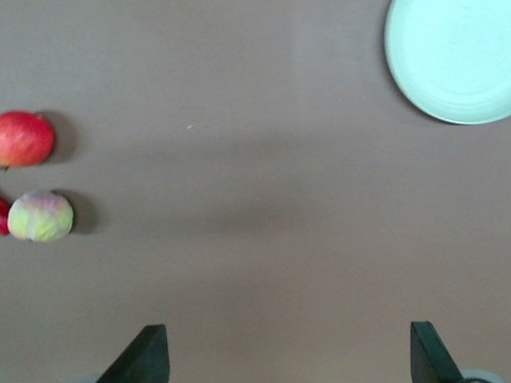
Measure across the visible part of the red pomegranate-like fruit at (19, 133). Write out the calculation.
True size ~ 7.4 cm
Endpoints: (19, 111), (19, 166)
Size in the image = 166 - 111 = 55 px
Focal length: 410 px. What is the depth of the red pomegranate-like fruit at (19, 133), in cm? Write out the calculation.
Distance = focal length * true size / size in the image = 410 * 7.4 / 55 = 55.2 cm
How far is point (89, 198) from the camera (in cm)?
61.3
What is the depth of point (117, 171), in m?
0.601
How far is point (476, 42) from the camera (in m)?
0.534
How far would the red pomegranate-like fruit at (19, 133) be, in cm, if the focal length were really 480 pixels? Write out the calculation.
Distance = focal length * true size / size in the image = 480 * 7.4 / 55 = 64.6 cm
